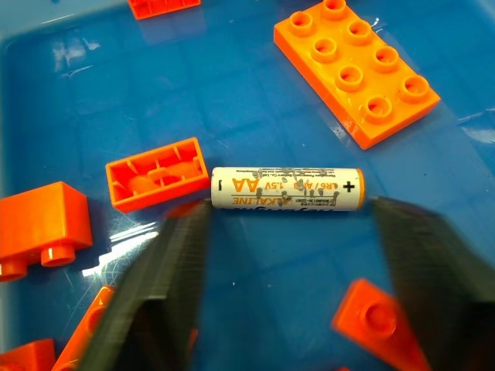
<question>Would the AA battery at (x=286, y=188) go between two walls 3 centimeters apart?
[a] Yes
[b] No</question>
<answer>a</answer>
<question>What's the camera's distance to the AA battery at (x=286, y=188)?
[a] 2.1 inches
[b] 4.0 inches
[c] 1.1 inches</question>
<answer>b</answer>
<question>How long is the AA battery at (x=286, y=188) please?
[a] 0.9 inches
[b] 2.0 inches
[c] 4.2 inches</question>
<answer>b</answer>
